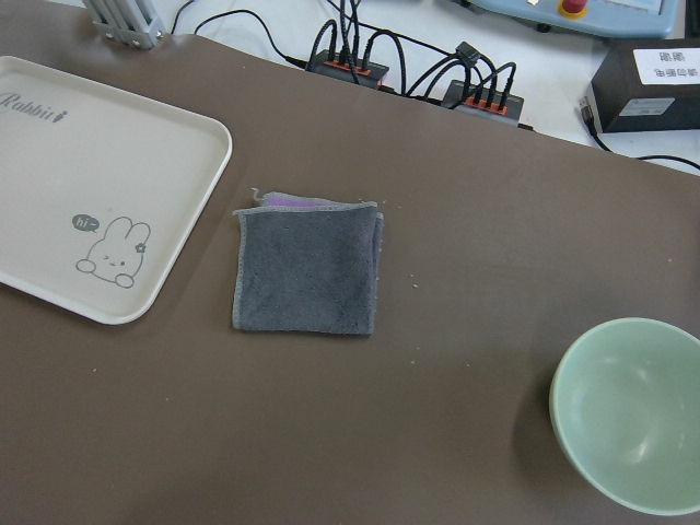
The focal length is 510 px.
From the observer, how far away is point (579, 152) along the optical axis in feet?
1.61

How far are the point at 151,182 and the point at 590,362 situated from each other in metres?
0.42

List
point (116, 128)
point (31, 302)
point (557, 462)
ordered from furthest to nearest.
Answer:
1. point (116, 128)
2. point (31, 302)
3. point (557, 462)

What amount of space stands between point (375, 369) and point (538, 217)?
20.7 cm

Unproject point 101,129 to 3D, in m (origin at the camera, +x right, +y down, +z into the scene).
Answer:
(-0.257, -0.135, 0.519)

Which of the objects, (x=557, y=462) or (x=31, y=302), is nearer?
(x=557, y=462)

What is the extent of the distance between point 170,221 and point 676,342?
438mm

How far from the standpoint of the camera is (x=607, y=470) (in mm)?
373

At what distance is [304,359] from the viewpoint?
0.43 metres

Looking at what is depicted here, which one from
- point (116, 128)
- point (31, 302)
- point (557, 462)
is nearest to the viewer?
point (557, 462)

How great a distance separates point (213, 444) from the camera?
1.347 ft

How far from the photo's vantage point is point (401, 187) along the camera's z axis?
1.594 feet

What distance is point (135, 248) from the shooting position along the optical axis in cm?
47.1

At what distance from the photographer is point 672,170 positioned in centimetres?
48.2

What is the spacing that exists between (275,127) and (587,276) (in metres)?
0.33

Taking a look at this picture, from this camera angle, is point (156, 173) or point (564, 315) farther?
point (156, 173)

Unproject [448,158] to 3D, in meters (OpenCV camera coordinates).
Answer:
(0.095, -0.101, 0.495)

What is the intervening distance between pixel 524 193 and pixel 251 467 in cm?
34.3

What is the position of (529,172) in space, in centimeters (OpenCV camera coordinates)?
(17.2, -8.5, 48.6)

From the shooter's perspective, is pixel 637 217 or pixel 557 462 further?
pixel 637 217

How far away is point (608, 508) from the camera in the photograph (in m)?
0.39

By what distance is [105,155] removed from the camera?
50.8 cm

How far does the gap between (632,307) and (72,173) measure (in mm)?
540
